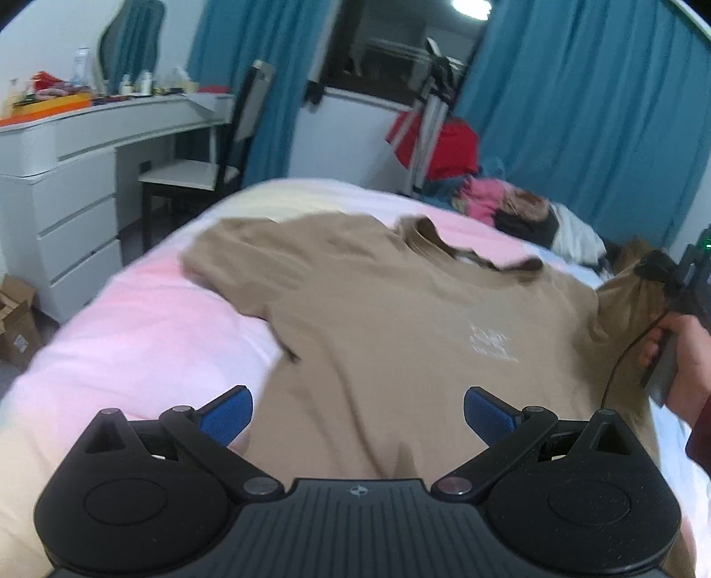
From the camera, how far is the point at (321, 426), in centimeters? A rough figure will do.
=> 22
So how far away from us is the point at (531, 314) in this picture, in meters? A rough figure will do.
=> 0.40
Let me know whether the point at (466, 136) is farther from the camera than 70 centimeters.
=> Yes.
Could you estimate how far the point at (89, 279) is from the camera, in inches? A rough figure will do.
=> 34
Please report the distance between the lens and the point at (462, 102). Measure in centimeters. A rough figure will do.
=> 128
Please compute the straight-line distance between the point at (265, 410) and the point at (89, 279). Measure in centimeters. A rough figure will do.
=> 110
